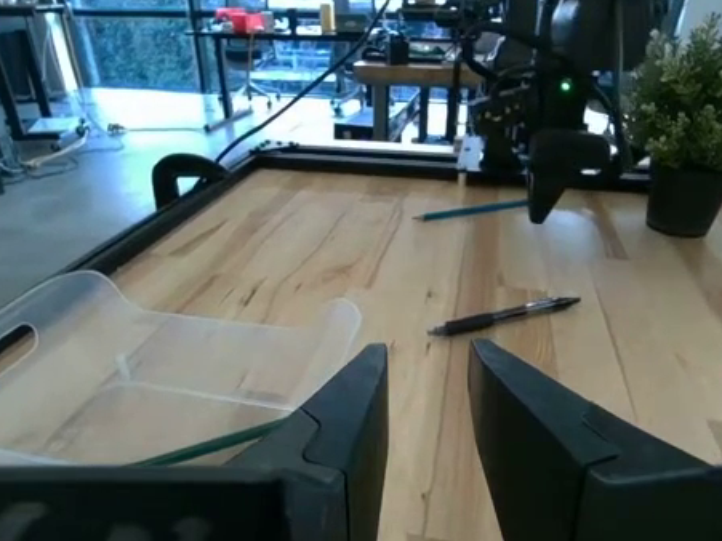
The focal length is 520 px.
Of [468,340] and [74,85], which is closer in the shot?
[468,340]

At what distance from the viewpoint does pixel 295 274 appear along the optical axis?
49.4 cm

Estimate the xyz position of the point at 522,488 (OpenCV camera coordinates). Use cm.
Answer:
(2.4, 3.2, 7.5)

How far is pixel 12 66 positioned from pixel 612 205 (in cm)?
443.9

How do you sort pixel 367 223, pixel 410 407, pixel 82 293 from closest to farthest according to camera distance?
pixel 410 407 → pixel 82 293 → pixel 367 223

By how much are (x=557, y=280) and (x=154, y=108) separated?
4879 mm

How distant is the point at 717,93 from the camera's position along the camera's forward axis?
479 millimetres

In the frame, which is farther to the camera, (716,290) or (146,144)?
(146,144)

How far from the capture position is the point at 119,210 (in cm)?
296.6

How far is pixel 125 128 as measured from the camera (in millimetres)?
4359

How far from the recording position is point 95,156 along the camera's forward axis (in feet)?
12.897

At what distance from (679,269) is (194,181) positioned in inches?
23.29

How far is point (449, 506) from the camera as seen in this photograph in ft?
0.875

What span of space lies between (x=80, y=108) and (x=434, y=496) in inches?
199.76

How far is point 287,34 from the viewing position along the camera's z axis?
3.953m

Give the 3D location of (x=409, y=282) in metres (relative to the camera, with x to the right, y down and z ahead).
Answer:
(0.045, 0.011, 0.479)

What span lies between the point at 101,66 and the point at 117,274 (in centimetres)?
492.0

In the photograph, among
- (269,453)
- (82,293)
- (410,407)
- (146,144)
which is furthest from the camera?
(146,144)

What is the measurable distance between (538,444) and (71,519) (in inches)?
2.16

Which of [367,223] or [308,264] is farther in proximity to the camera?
[367,223]

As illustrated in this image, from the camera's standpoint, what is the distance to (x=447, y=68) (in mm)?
1822

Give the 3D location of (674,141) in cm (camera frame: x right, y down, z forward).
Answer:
(31.0, -12.7, 50.0)

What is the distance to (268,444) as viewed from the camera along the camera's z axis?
64 mm
